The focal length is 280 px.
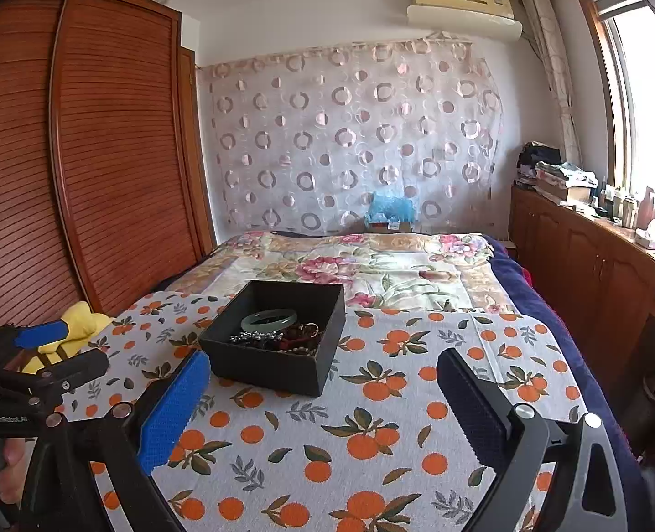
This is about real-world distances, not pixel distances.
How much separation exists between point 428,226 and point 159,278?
1820 millimetres

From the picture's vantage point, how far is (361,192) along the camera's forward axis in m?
2.076

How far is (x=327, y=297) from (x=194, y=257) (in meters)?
1.246

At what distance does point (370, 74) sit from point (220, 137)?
4.199 feet

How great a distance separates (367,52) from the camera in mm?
1602

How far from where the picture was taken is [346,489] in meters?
0.162

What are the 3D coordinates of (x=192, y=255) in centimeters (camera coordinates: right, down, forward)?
(-70.2, -6.0, 134.5)

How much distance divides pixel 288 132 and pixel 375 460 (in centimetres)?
215.4

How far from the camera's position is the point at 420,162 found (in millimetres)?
1894

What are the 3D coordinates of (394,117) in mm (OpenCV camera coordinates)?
(484, -1075, 1790)

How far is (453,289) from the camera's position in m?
0.949

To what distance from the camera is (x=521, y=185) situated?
66.03 inches

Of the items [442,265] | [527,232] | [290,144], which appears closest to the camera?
[442,265]

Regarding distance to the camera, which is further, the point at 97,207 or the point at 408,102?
the point at 408,102

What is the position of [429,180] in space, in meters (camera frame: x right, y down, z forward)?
(0.759, -0.635, 1.924)

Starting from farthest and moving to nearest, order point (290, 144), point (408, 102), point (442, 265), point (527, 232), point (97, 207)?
1. point (290, 144)
2. point (408, 102)
3. point (527, 232)
4. point (442, 265)
5. point (97, 207)

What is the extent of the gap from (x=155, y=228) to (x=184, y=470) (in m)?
1.157

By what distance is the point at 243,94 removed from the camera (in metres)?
1.867

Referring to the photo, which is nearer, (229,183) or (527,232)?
(527,232)

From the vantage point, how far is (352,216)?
215.9cm

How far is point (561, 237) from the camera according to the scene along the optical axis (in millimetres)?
1174

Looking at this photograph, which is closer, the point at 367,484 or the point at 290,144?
the point at 367,484

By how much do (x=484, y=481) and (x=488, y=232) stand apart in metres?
2.173
